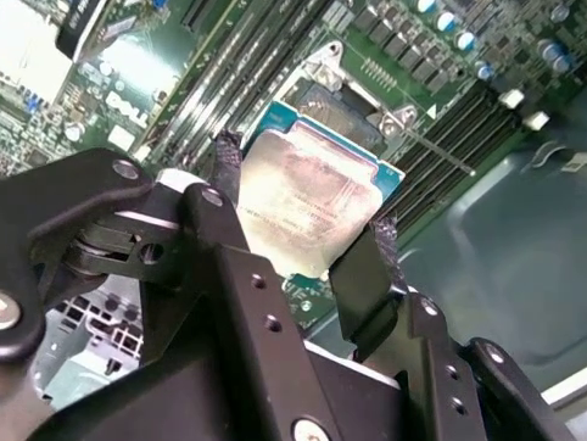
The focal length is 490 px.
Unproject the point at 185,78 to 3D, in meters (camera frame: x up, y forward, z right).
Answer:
(0.078, 0.264, -0.059)

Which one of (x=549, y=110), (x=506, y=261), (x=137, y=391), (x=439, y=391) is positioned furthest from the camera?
(x=549, y=110)

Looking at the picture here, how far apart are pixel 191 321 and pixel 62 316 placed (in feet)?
0.951

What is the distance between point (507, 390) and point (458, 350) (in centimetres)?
1.6

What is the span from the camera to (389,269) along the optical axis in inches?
5.29

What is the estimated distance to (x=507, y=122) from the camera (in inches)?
10.90

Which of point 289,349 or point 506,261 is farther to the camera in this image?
point 506,261

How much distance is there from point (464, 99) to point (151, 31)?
17.2 centimetres

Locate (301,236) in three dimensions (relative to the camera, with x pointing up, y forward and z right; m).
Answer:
(-0.005, 0.149, 0.002)

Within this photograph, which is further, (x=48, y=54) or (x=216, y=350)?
(x=48, y=54)

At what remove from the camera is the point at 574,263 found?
8.48 inches

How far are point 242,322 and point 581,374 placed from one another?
0.501 feet

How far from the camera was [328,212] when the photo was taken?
14.5cm

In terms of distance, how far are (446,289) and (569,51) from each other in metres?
0.138

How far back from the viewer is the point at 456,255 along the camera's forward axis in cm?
28.3

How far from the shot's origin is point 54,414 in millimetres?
58

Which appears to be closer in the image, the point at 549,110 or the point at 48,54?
the point at 48,54

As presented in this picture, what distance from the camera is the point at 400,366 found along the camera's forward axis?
0.102 m

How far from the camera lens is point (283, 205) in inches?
5.64

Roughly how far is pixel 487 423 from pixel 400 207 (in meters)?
0.210

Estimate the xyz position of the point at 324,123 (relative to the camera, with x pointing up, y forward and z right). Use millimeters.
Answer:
(54, 277, 17)

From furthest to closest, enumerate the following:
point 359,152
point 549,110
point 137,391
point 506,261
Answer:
1. point 549,110
2. point 506,261
3. point 359,152
4. point 137,391

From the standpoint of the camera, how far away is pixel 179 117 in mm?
274
